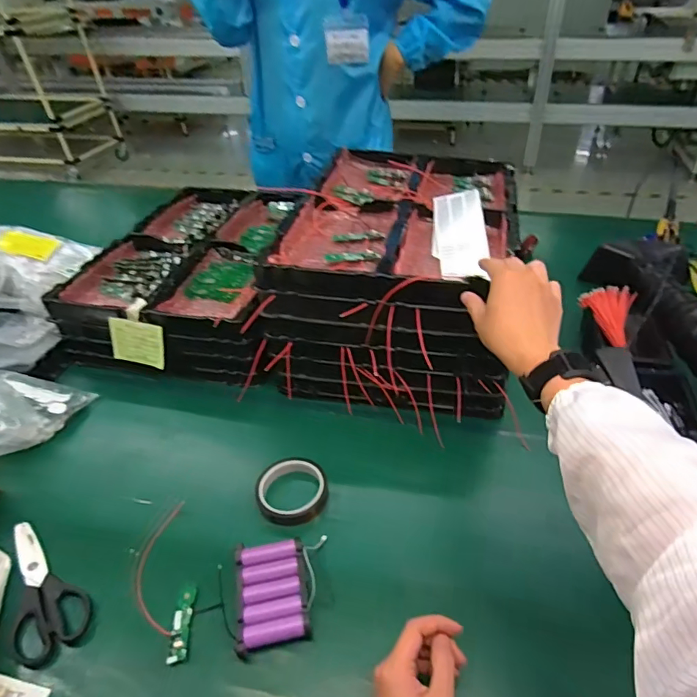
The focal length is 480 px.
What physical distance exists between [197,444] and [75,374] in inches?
10.66

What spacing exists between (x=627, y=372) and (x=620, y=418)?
0.338ft

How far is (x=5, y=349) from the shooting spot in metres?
0.931

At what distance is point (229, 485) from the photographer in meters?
0.681

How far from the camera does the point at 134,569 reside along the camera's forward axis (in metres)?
0.569

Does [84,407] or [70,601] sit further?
[84,407]

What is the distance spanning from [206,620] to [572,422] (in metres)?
0.444

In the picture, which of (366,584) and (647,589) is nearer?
(647,589)

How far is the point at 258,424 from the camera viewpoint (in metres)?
0.778

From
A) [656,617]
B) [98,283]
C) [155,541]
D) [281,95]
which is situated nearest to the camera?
[656,617]

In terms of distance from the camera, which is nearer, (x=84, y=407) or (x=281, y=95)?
(x=84, y=407)

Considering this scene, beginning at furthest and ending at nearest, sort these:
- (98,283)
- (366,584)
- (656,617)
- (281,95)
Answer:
1. (281,95)
2. (98,283)
3. (366,584)
4. (656,617)

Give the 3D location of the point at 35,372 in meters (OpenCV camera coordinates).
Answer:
(-0.513, 0.045, 0.834)

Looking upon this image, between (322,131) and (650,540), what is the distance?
122.6 cm

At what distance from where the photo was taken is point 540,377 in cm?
40.5

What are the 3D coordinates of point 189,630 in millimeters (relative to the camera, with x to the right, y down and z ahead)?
(-171, 306, 508)

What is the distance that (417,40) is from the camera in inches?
46.48

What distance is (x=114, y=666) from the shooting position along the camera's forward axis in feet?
1.577

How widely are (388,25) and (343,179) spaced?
0.529 meters

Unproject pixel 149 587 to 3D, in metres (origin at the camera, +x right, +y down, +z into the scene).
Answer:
(-0.226, 0.276, 0.545)

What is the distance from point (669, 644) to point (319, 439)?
0.589m

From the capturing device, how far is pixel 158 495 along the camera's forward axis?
0.663 meters

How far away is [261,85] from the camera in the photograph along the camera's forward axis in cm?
129.9
